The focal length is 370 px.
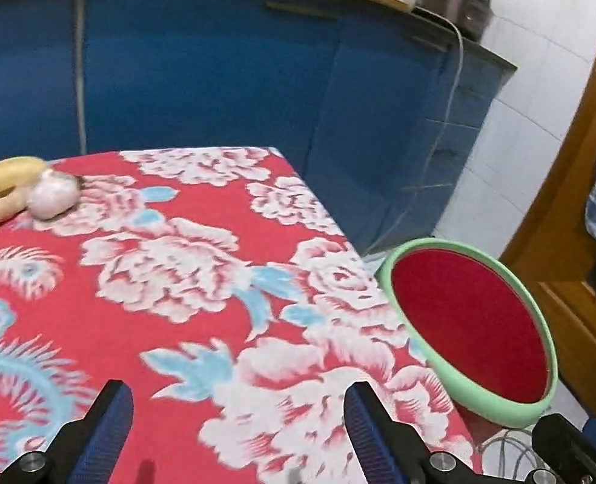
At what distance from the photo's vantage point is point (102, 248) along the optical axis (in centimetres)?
28.3

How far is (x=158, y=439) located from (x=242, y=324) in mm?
103

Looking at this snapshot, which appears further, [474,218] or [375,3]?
[474,218]

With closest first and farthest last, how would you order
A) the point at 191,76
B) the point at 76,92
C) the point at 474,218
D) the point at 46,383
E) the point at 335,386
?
the point at 46,383
the point at 335,386
the point at 76,92
the point at 191,76
the point at 474,218

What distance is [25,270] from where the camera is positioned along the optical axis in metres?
0.24

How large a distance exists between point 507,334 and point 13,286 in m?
0.55

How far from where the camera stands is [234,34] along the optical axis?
21.55 inches

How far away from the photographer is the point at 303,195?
1.373ft

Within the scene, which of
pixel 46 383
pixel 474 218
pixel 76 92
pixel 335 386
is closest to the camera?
pixel 46 383

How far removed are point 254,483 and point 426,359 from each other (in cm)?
16.4

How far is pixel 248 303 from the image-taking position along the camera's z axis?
0.900 ft

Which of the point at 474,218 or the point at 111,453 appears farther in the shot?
the point at 474,218

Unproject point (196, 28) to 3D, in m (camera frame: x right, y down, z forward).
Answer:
(-0.143, -0.341, 0.504)

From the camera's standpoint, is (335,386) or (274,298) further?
(274,298)

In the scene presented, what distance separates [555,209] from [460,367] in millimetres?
823

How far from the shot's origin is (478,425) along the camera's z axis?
10.79 inches

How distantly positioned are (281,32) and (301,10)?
5.6 cm

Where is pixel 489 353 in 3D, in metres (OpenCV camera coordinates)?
(0.272, 0.144, 0.457)

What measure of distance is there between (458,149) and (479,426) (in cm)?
111.7

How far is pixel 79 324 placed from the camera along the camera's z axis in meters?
0.22

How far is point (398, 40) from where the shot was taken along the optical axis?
74.4 centimetres

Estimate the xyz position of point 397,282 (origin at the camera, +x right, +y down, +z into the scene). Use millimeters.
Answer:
(119, 46, 434)

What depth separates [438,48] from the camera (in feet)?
2.70
